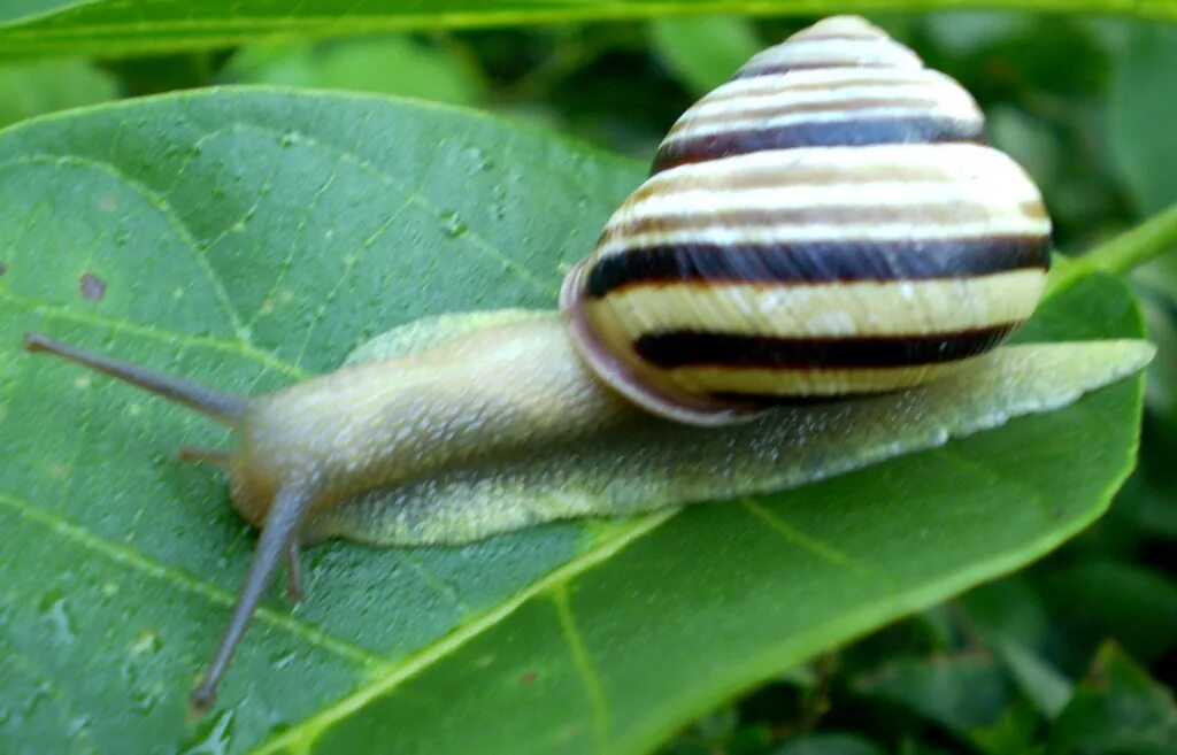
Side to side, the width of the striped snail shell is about 2.1 centimeters.
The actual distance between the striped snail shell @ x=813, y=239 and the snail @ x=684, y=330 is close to 0.8 centimeters.
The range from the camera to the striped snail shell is 7.6 centimeters.
